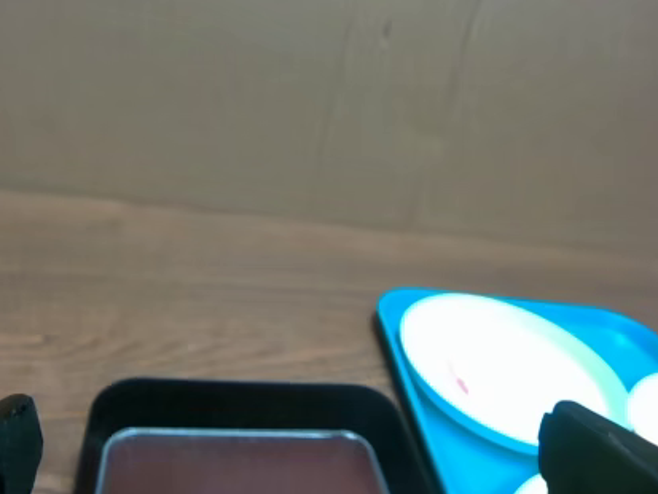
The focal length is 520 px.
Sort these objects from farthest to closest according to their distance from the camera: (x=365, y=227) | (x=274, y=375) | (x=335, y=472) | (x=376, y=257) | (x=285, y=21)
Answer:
1. (x=365, y=227)
2. (x=376, y=257)
3. (x=285, y=21)
4. (x=274, y=375)
5. (x=335, y=472)

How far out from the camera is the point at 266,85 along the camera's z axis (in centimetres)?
57.9

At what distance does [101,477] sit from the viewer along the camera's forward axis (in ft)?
0.931

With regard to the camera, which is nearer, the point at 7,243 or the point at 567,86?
the point at 7,243

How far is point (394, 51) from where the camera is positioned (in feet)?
1.946

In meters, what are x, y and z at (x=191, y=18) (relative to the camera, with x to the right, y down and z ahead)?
(-0.144, -0.240, 0.530)

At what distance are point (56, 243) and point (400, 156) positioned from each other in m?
0.407

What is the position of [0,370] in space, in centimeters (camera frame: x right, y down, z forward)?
(-22.4, 8.4, 33.7)

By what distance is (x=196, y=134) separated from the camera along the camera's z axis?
1.927 ft

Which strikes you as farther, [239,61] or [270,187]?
[270,187]

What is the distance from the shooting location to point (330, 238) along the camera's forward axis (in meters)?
0.628

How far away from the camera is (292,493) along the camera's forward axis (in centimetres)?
30.9

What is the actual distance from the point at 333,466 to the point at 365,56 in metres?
0.440

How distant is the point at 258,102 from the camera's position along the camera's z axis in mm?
586

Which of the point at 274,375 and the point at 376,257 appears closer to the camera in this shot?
the point at 274,375

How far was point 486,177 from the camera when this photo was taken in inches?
27.33

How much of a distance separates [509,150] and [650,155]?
21.0 centimetres

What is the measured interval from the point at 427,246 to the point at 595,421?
0.592 meters

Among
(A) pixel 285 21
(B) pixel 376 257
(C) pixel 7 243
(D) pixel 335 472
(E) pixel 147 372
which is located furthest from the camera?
(B) pixel 376 257

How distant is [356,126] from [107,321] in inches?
14.40

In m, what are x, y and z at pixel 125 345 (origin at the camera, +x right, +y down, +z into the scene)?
(-0.157, 0.075, 0.388)

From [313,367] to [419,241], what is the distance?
0.307m

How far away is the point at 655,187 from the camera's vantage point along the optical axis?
2.477 ft
